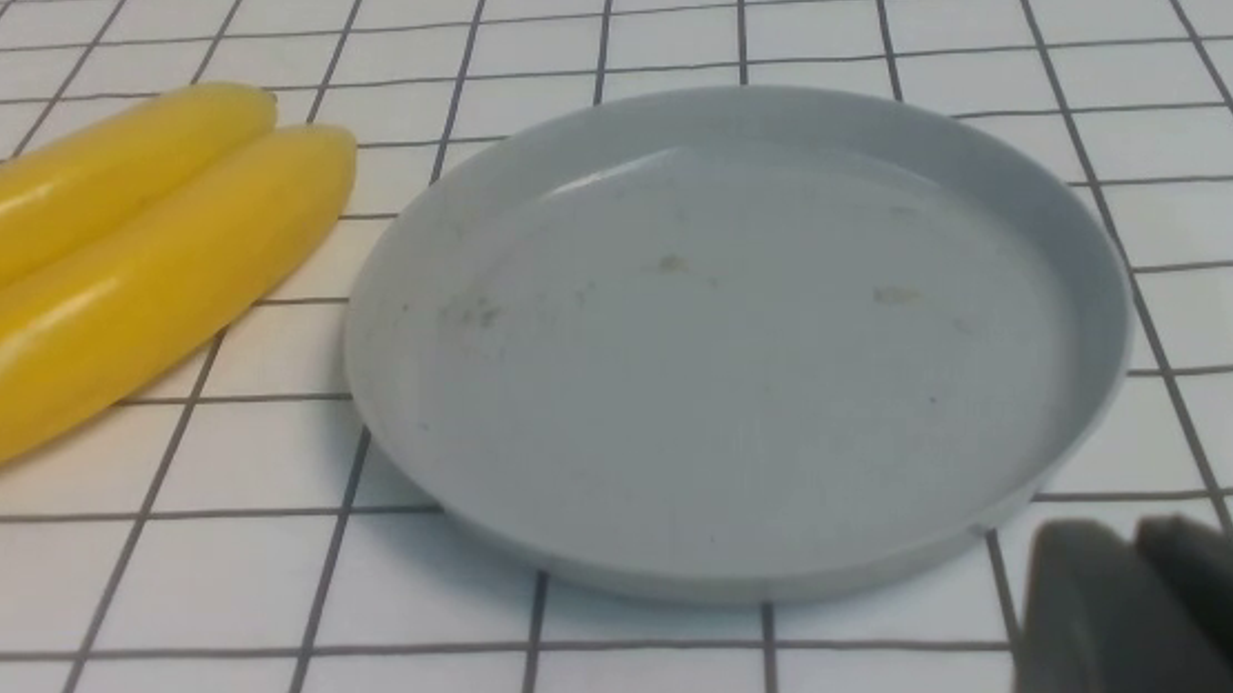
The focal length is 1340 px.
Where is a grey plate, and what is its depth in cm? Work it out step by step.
Pixel: (734, 347)
Edges: (345, 345), (1127, 345)
Span in the image = 1127 - 345 = 782 px
Physical span ≈ 18.8 cm
Depth = focal length · physical span / span in the image = 1340 · 18.8 / 782 = 32.2 cm
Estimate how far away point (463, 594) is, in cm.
29.9
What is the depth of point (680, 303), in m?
0.364
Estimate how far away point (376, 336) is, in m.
0.348
